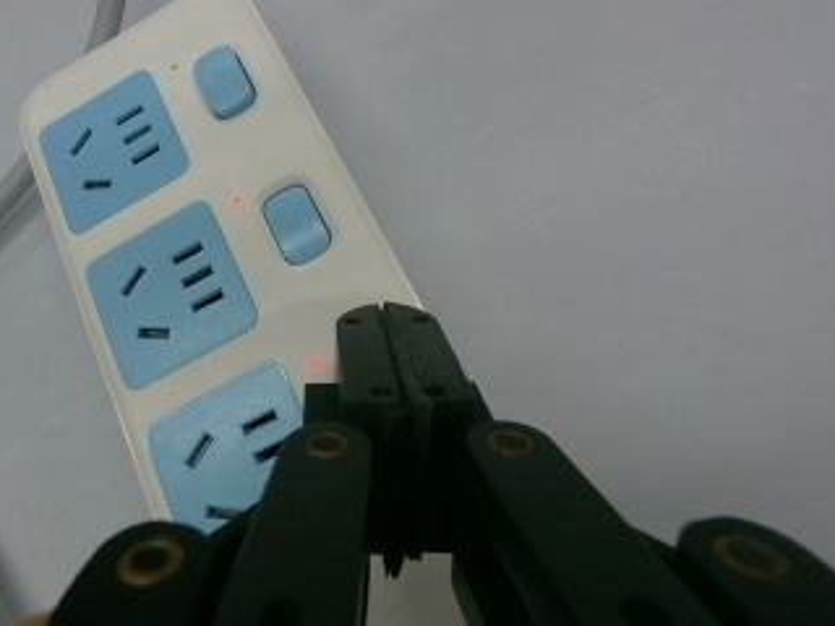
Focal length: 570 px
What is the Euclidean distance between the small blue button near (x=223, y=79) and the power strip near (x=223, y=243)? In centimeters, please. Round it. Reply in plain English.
About 4cm.
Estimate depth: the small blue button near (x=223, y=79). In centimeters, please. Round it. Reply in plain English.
14cm or so.
